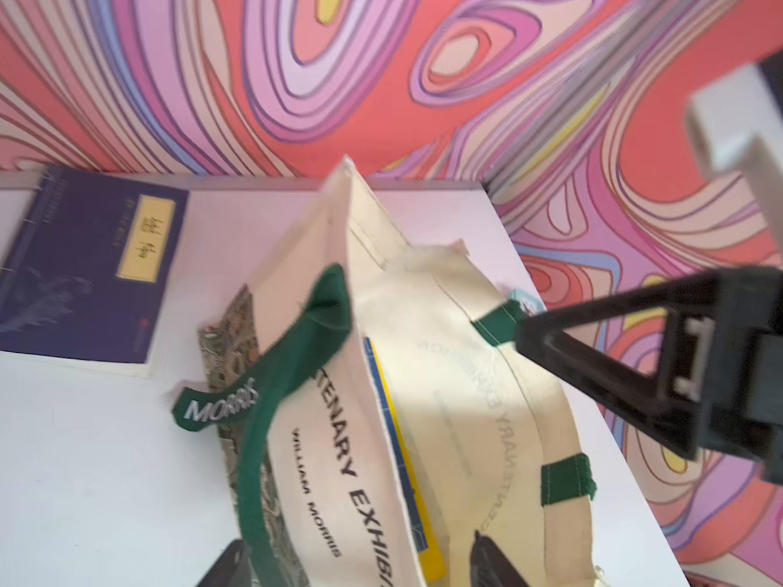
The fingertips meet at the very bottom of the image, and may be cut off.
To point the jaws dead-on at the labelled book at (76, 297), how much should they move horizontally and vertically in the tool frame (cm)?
left by 24.2 cm / down by 3.5 cm

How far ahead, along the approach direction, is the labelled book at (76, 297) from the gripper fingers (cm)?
~25.5 cm

